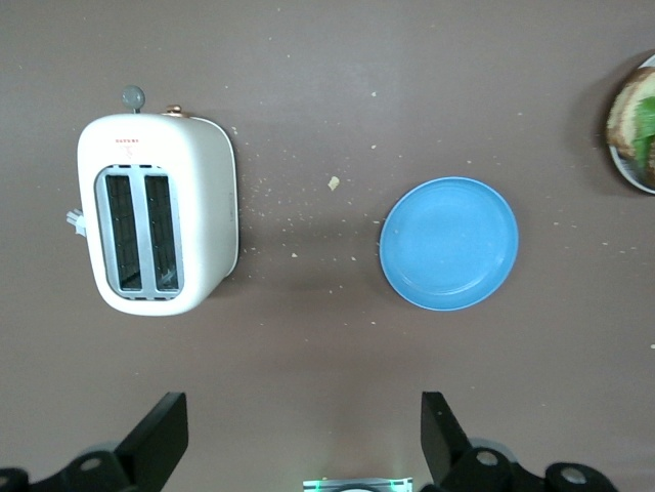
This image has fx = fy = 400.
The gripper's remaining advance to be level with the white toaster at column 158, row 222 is 0.288 meters.
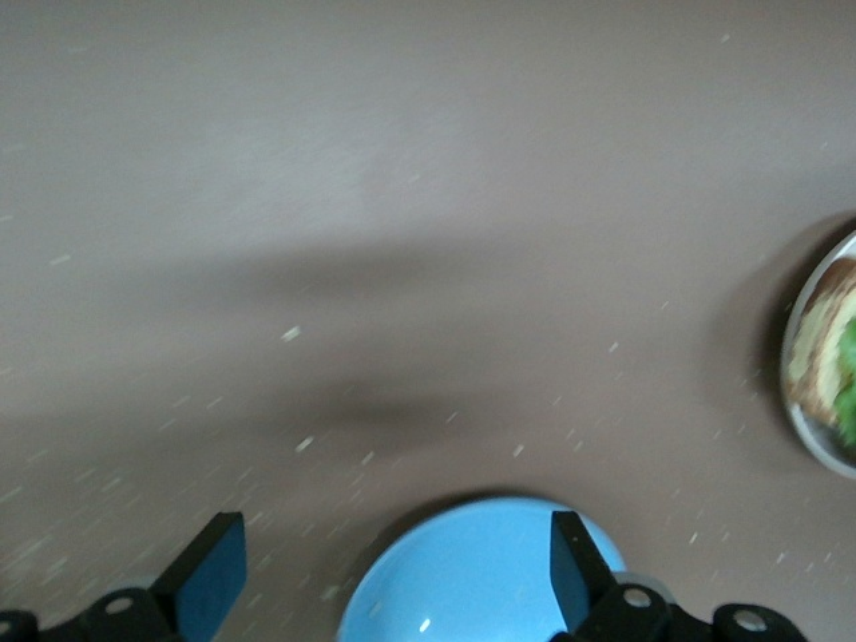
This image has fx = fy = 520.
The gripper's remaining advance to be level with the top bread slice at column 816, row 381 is 0.155 meters.
